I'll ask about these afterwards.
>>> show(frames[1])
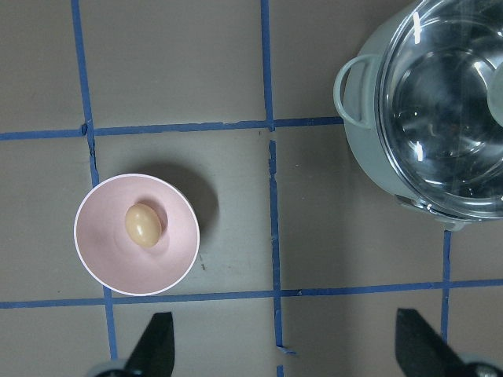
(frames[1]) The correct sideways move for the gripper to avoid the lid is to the left.
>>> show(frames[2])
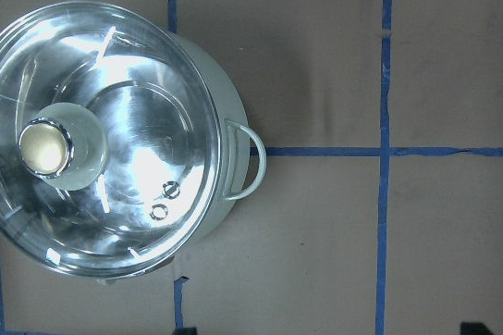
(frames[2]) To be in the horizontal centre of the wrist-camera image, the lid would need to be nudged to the right.
